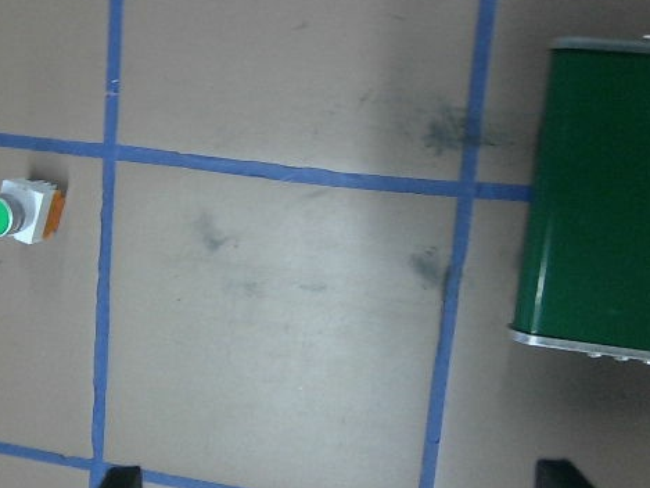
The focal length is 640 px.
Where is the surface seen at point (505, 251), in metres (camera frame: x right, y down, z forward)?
(0.115, 0.005, 0.418)

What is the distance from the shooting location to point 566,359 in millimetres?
424

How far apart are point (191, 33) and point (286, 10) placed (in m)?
0.07

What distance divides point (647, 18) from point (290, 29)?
0.21 m

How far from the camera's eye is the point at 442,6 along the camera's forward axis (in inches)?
15.79

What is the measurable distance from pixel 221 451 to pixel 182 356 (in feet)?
0.25

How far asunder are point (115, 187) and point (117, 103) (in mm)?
58

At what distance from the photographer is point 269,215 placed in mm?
433

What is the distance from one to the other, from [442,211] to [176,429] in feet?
0.81

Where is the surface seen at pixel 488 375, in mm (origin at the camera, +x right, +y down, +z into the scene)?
(108, 87, 432)

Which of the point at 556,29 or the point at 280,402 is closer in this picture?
the point at 556,29

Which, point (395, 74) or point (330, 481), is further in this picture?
point (330, 481)

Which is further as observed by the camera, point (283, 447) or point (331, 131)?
point (283, 447)

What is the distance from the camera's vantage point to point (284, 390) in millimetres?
450

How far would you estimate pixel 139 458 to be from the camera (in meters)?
0.47

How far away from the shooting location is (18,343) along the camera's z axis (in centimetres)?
46.9

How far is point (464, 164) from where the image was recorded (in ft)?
1.35

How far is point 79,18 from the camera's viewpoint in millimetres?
427

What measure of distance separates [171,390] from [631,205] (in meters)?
0.32

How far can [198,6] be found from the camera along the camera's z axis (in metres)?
0.42

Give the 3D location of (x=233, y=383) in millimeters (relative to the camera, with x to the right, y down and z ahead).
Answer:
(-65, 99, 453)
